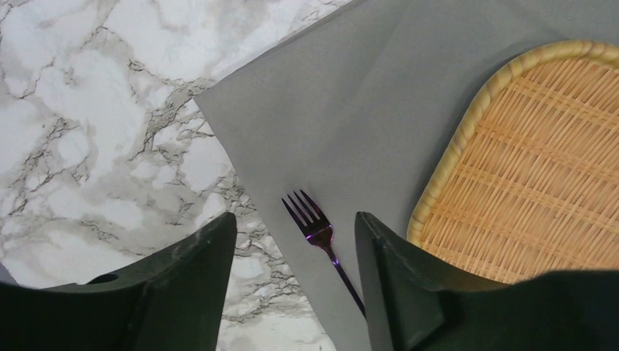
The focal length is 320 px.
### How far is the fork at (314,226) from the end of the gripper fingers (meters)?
0.116 m

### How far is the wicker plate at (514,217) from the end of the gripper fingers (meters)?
0.184 m

